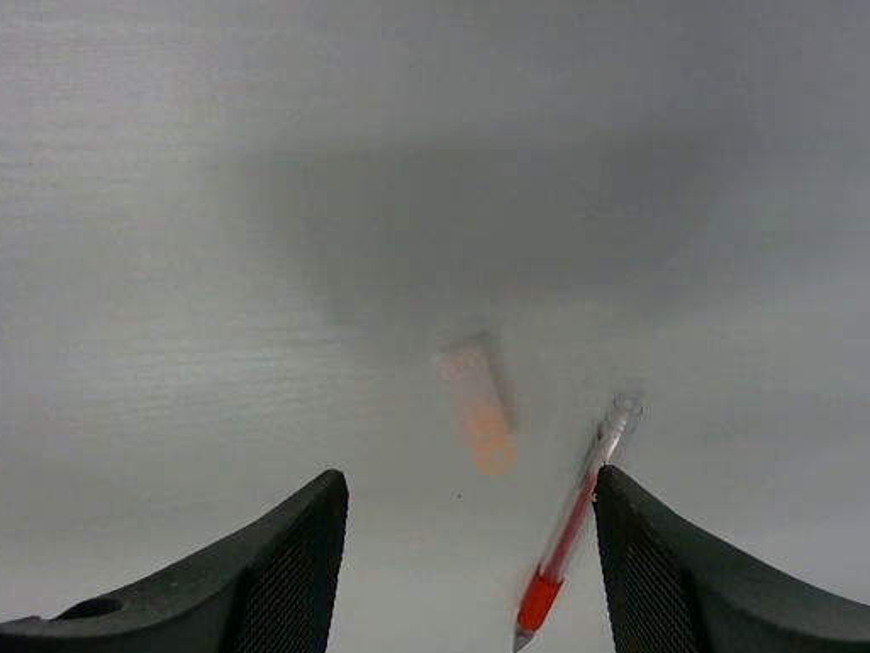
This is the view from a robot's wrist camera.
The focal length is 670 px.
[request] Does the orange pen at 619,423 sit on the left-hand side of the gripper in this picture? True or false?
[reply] false
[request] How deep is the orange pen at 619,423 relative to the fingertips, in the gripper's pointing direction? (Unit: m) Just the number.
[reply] 0.039
